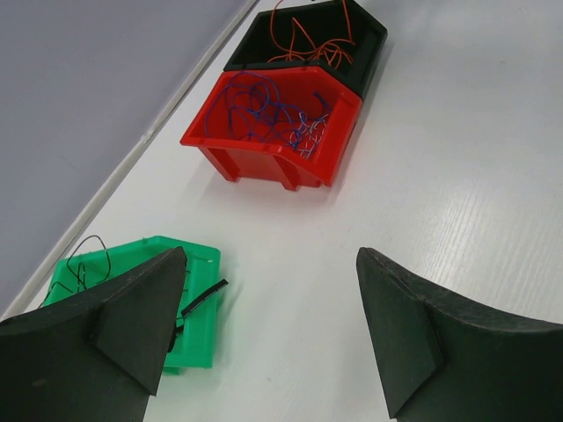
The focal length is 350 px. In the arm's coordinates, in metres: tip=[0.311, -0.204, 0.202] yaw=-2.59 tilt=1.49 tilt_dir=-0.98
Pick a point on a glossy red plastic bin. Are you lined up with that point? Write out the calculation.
Glossy red plastic bin: pixel (237, 158)
Spot straight below the gripper: (364, 348)
Offset right in the picture ≈ -0.114 m
Offset up in the picture ≈ 0.221 m
Picture right, in the arm's axes = (cos(yaw), sin(yaw)) = (cos(-2.59), sin(-2.59)) = (-0.852, -0.524)
Picture up, in the arm's axes = (-sin(yaw), cos(yaw)) = (0.524, -0.852)
Move = offset right · picture right + offset up · picture up = -0.114 · (-0.852, -0.524) + 0.221 · (0.524, -0.852) = (0.213, -0.129) m
Target = tip + move = (0.311, -0.204) + (0.213, -0.129) = (0.524, -0.333) m
Length of the move = √(0.213² + (-0.129)²) = 0.249 m
Lined up (within 0.02 m)? 0.249 ≥ 0.02, so no
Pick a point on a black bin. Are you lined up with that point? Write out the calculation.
Black bin: pixel (323, 19)
Spot straight below the gripper: (364, 348)
Offset right in the picture ≈ 0.016 m (as if seen from straight overhead; perspective puts the point's pixel left of the landing spot)
Offset up in the picture ≈ 0.400 m
Picture right, in the arm's axes = (cos(yaw), sin(yaw)) = (cos(-2.59), sin(-2.59)) = (-0.852, -0.524)
Picture up, in the arm's axes = (-sin(yaw), cos(yaw)) = (0.524, -0.852)
Move = offset right · picture right + offset up · picture up = 0.016 · (-0.852, -0.524) + 0.400 · (0.524, -0.852) = (0.196, -0.349) m
Target = tip + move = (0.311, -0.204) + (0.196, -0.349) = (0.507, -0.553) m
Length of the move = √(0.196² + (-0.349)²) = 0.400 m
Lined up (within 0.02 m)? 0.400 ≥ 0.02, so no
